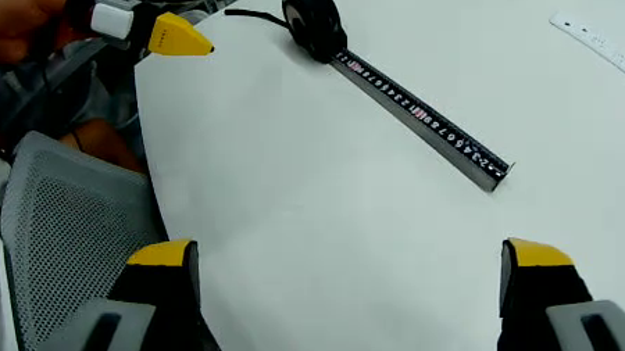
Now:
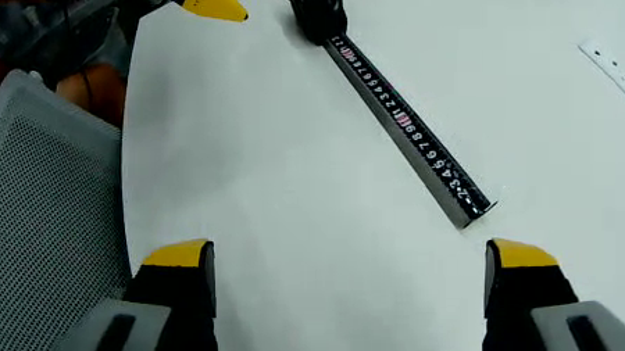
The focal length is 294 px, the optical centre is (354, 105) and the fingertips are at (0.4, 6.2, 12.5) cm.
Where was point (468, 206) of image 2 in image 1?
[491, 172]
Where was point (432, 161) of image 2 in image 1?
[453, 142]
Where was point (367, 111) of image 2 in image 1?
[386, 114]
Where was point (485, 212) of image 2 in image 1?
[506, 174]
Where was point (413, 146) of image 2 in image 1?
[434, 134]
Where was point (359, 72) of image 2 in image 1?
[370, 81]
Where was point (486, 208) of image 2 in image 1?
[507, 170]
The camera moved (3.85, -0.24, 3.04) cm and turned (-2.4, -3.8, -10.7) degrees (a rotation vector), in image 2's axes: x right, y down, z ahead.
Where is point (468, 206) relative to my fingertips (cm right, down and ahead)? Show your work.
Same point in image 1: (491, 172)
Lens distortion: too large to triangulate
Depth ≈ 19.0 cm
Right of the camera ≈ 8.1 cm
Down from the camera ≈ 7.2 cm
From the fingertips = (right, down, depth) - fingertips = (8.1, 7.2, 19.0) - (0.4, 6.2, 12.5) = (7.7, 1.0, 6.5) cm
Would closing now pinch that exact spot? no
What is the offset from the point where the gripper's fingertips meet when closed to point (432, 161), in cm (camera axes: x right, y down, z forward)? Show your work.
Same point in image 1: (453, 142)
Lens distortion: small
With the camera's turn undone = (453, 142) rotated by (2.4, 3.8, 10.7) degrees = (467, 150)
Parallax in x = 467 - 432 = 35 px
Pixels from centre = 467 - 354 = 113 px
Depth = (focal length × move right - pixels from centre × move ahead) / parallax = (294 × 3.85 - 113 × 3.04) / 35 = (1131.9 - 343.52) / 35 = 788.38 / 35 = 22.5 cm
Right of the camera ≈ 6.2 cm
Down from the camera ≈ 4.5 cm
From the fingertips = (right, down, depth) - fingertips = (6.2, 4.5, 22.5) - (0.4, 6.2, 12.5) = (5.8, -1.7, 10.0) cm
Would closing now pinch that exact spot? no
